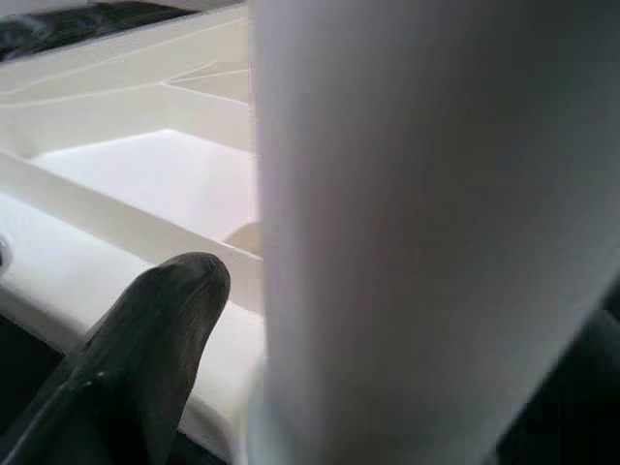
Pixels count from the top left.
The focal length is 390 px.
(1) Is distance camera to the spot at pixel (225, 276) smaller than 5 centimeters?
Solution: no
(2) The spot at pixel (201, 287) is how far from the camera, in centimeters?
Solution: 7.8 centimeters
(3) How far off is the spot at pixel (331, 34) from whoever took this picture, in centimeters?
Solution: 8.2 centimeters
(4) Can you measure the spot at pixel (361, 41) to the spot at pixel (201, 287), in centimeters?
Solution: 5.4 centimeters
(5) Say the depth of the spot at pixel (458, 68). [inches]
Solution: 2.0 inches
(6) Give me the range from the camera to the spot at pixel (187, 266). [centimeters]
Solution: 8.3 centimeters
